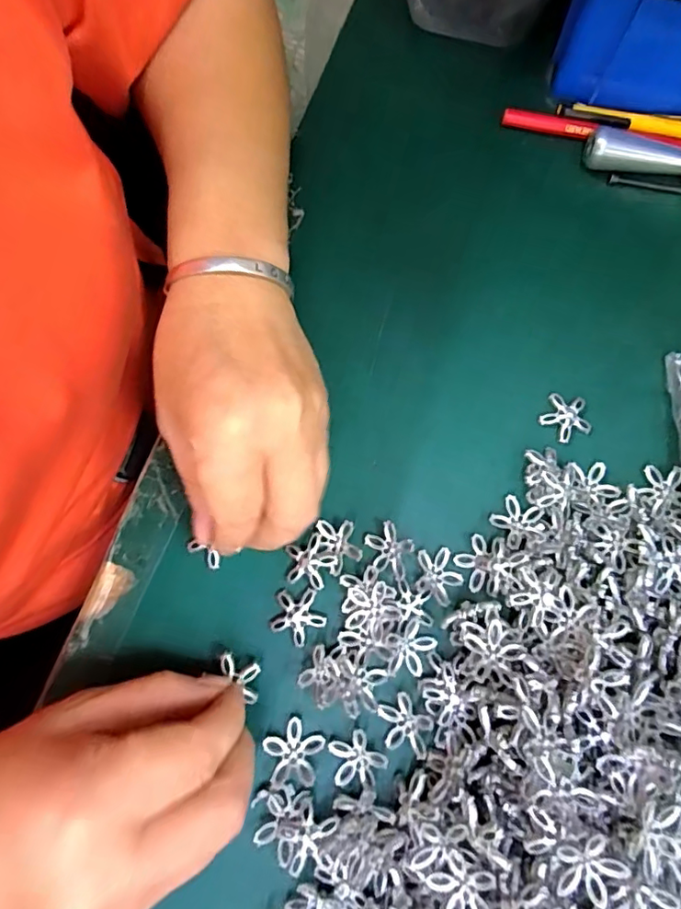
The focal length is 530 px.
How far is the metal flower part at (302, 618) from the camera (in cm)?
24.6
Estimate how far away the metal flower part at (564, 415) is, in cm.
27.0
